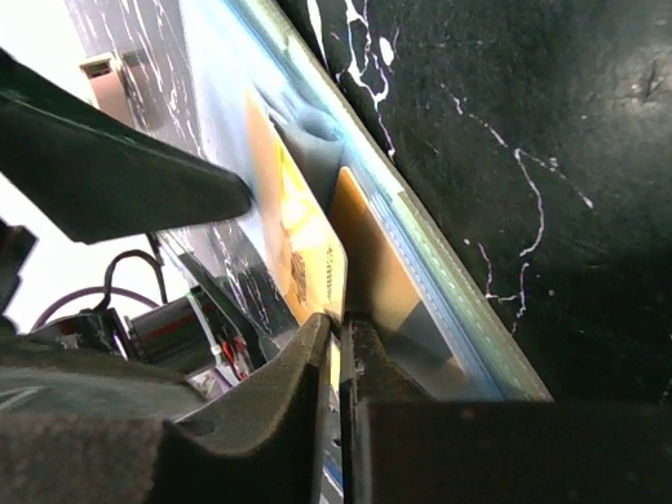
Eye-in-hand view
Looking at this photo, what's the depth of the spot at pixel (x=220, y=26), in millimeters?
The camera is 144 mm from the spot at pixel (x=220, y=26).
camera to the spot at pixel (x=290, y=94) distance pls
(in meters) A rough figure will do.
The spot at pixel (x=290, y=94) sits about 0.12 m away.
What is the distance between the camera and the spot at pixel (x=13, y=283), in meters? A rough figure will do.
The spot at pixel (x=13, y=283) sits about 0.20 m away.
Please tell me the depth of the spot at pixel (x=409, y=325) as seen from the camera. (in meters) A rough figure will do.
Roughly 0.12 m.
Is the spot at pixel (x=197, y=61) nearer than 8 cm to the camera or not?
no
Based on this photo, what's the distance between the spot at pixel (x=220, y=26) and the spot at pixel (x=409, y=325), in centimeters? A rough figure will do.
That's roughly 9 cm.
